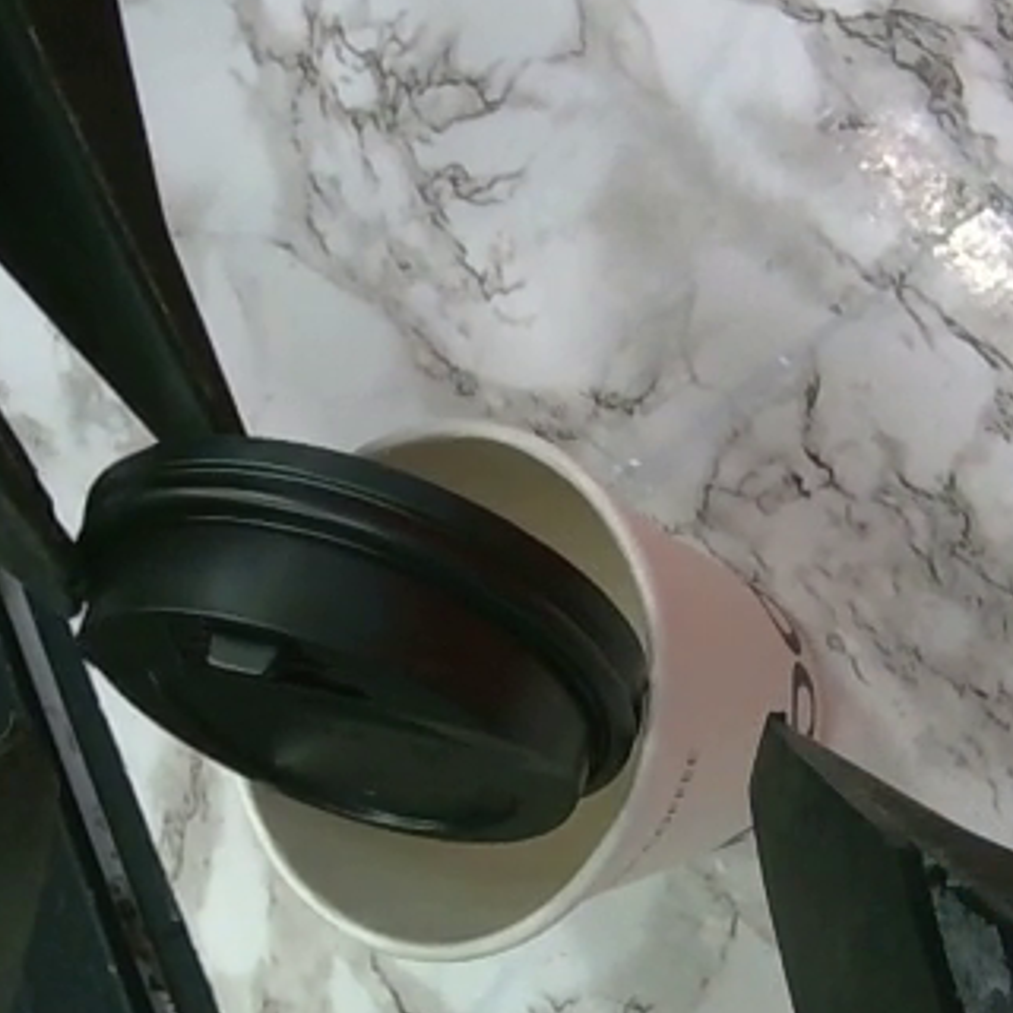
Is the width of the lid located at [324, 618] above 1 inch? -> yep
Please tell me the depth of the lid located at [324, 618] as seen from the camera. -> 6.3 inches
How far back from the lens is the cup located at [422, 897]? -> 8.5 inches
